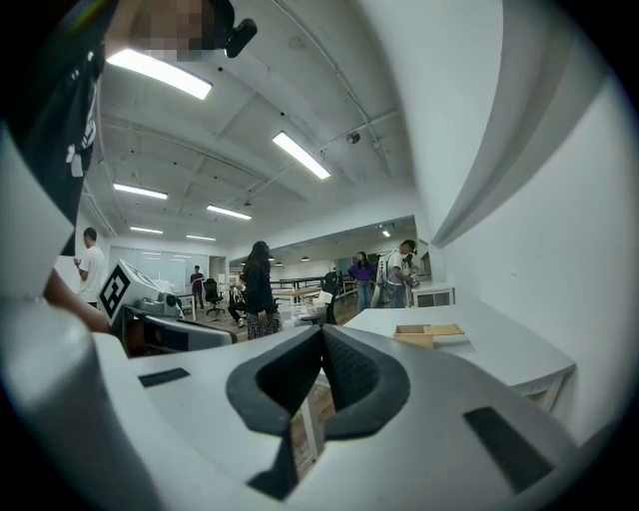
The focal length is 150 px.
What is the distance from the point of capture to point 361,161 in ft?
8.99

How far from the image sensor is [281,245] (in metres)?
4.92

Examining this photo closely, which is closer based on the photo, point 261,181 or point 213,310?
point 261,181

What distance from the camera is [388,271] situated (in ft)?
7.34

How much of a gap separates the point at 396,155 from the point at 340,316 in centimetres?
382.8

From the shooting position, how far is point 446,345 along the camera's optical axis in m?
0.46

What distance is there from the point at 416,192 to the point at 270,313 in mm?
3427

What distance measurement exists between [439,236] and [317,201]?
327.4 cm

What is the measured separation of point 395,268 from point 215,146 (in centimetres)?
384.4

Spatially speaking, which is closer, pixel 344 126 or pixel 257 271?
pixel 257 271

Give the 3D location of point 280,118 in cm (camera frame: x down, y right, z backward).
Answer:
(-207.9, -63.8, -183.8)

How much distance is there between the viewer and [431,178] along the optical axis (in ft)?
4.03

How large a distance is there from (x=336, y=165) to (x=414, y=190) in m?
1.73

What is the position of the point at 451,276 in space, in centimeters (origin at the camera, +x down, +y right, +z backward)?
(36.2, 186.7, -173.5)

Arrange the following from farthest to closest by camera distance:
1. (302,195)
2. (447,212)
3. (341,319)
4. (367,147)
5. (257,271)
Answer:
(302,195) > (341,319) > (367,147) > (257,271) > (447,212)

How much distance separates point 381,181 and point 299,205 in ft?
8.41

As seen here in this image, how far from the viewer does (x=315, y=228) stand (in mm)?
4182

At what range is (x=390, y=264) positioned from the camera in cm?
223.3

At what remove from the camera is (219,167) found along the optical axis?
2.86 metres

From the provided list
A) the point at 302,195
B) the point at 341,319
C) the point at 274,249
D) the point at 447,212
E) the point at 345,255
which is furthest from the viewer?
the point at 345,255

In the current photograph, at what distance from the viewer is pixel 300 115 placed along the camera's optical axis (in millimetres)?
1707

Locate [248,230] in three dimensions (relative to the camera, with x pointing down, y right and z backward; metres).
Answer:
(-0.918, -3.086, -5.955)

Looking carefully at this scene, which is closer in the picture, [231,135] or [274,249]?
[231,135]
